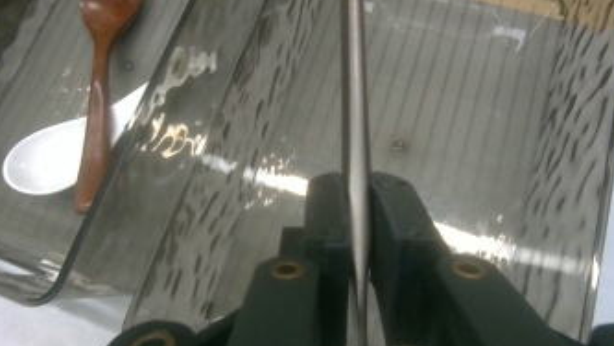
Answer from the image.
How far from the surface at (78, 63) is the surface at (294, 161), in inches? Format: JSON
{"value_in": 6.4}
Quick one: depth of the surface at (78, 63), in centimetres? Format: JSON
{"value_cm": 27.1}
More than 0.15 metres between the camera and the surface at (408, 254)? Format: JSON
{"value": false}
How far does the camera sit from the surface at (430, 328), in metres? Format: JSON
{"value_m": 0.073}
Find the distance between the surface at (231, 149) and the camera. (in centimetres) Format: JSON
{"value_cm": 19.1}
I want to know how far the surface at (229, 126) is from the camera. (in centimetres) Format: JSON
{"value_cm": 18.2}
